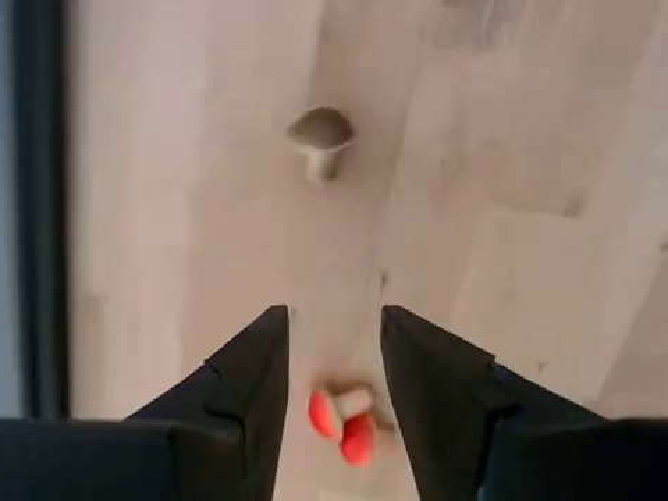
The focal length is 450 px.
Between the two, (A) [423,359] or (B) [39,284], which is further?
(B) [39,284]

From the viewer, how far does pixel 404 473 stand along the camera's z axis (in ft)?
0.914

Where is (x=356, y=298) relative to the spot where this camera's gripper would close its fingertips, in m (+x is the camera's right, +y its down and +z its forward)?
(0.011, 0.005, 0.131)

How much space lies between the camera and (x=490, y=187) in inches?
8.78

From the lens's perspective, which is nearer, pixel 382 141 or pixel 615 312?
pixel 382 141

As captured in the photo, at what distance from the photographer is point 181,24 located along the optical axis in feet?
0.650

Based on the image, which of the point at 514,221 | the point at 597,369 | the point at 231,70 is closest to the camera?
the point at 231,70

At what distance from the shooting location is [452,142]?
216 millimetres

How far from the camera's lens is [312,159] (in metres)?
0.218

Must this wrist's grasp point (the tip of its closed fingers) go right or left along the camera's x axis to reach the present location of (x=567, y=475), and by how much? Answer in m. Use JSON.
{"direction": "right", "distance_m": 0.023}

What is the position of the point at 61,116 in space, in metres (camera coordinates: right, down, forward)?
(-0.128, -0.063, 0.202)

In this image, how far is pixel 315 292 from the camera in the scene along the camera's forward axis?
24.0cm

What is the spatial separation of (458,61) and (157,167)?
0.149 meters

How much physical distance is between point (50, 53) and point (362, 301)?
18.7cm

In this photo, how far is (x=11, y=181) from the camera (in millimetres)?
211

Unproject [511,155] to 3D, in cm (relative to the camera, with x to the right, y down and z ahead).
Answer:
(8.3, -4.5, 21.9)

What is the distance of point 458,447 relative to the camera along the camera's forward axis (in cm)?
7.2

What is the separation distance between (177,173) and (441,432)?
7.26 inches

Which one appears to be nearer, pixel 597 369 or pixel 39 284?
pixel 39 284

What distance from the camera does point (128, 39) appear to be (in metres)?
0.200

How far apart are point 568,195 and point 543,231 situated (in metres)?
0.020

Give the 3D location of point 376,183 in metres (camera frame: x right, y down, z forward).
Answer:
(0.020, -0.033, 0.222)

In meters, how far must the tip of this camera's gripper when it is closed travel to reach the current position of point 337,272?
0.127

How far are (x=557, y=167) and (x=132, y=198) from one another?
0.681ft

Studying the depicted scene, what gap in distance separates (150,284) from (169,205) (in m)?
0.047

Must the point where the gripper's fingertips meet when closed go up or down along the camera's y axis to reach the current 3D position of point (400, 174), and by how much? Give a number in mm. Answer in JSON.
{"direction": "up", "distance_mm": 57}

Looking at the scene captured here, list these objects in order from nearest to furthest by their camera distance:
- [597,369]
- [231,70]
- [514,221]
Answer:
1. [231,70]
2. [514,221]
3. [597,369]
